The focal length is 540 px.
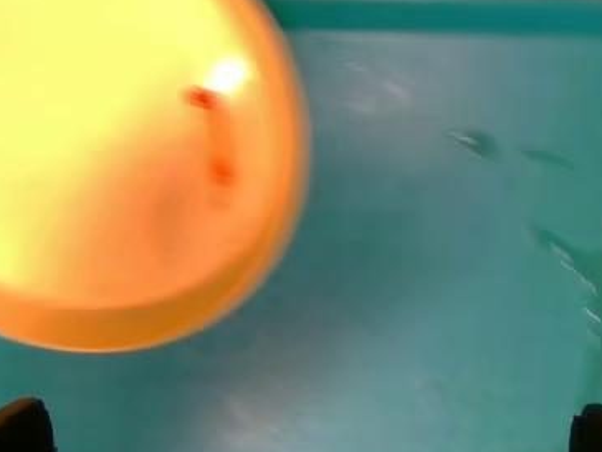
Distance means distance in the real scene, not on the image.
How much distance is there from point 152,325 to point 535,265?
0.19m

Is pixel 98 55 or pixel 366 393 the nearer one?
pixel 98 55

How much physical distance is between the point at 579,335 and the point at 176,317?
202 mm

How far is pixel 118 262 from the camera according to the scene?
25.3 cm

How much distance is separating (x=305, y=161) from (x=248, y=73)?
47mm

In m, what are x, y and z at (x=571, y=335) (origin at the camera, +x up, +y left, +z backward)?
(-0.056, -0.138, -0.269)

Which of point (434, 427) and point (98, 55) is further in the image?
point (434, 427)

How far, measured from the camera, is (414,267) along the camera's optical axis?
10.27 inches

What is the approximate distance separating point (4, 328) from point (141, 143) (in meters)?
0.10

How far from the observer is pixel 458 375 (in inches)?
10.75

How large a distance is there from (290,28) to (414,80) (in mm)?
60

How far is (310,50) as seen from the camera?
0.24 metres

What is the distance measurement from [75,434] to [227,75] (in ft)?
0.65

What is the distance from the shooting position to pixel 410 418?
0.912 feet

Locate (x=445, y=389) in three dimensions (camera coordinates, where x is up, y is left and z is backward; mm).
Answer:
(-85, -75, -275)

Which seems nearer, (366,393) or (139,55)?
(139,55)

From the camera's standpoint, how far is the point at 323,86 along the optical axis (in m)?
0.24

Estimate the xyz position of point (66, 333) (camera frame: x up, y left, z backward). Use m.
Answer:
(-0.050, 0.108, -0.248)

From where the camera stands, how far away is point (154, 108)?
23.7cm

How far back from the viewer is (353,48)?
24.0 cm

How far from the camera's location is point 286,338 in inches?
10.57
